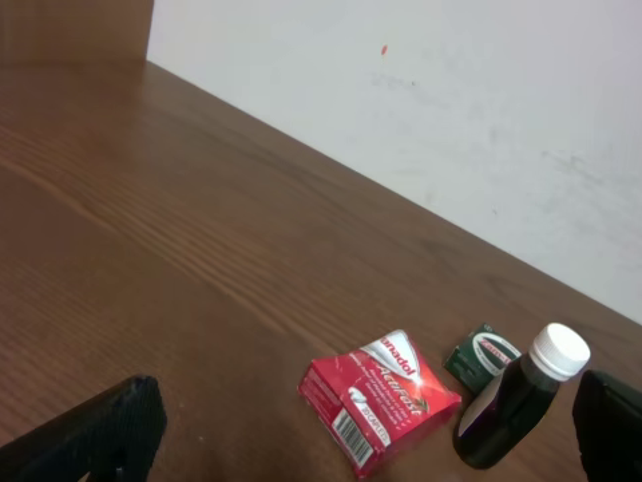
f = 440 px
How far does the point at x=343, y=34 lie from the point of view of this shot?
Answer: 58.1 cm.
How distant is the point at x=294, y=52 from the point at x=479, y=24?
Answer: 25.5 cm.
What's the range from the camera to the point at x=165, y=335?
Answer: 30.3 cm.
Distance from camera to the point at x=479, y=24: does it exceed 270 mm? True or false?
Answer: True.
